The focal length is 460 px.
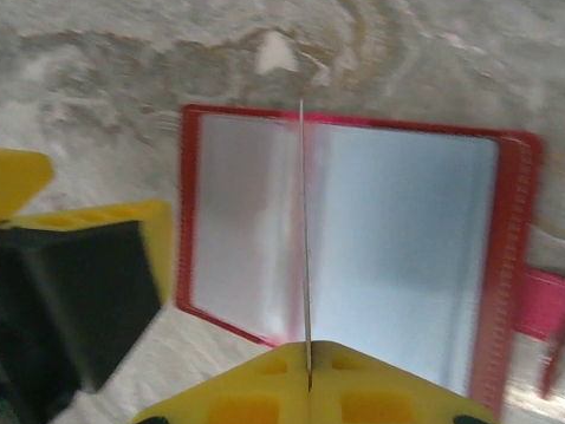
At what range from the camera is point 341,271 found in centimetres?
18.6

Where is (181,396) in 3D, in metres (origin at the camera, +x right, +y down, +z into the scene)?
(-0.015, 0.028, 0.073)

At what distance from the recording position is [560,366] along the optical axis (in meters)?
0.14

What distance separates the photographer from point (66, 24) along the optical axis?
0.30 m

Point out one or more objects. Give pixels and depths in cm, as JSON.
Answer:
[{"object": "card", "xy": [305, 227], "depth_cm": 19.4}]

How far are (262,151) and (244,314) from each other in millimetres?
79

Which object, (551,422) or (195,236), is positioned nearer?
(551,422)

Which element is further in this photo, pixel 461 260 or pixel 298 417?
pixel 461 260

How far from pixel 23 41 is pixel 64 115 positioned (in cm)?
7.9

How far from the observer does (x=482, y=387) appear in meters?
0.15

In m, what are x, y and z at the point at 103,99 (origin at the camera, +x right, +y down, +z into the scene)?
(-0.108, -0.068, 0.282)

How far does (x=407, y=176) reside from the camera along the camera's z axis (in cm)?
16.2

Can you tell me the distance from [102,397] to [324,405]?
1.006ft

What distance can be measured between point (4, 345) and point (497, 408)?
0.499ft

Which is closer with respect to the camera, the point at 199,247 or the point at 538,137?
the point at 538,137

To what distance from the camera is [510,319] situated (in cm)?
14.1

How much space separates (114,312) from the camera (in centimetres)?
15.3

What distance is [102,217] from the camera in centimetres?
15.8
